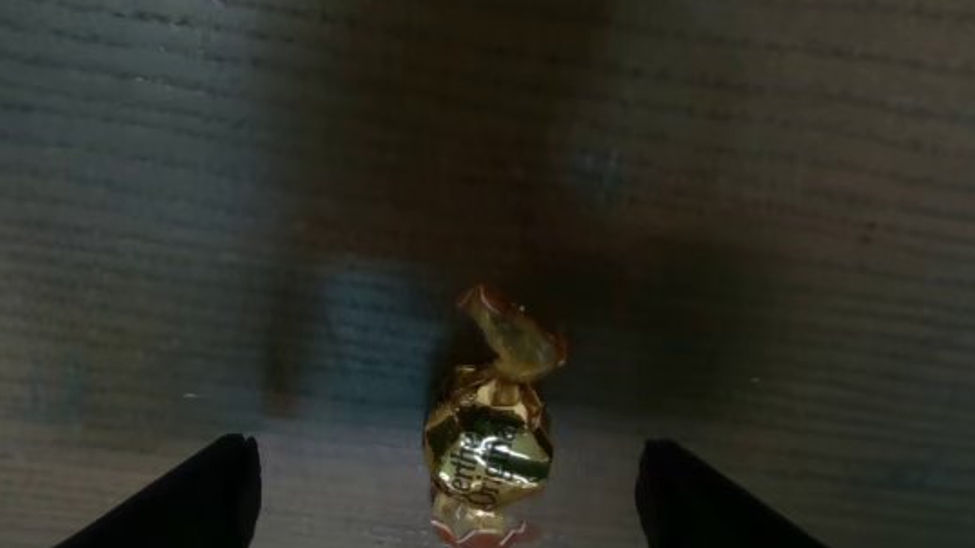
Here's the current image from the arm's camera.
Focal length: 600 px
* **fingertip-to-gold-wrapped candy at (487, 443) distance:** 0.8 centimeters
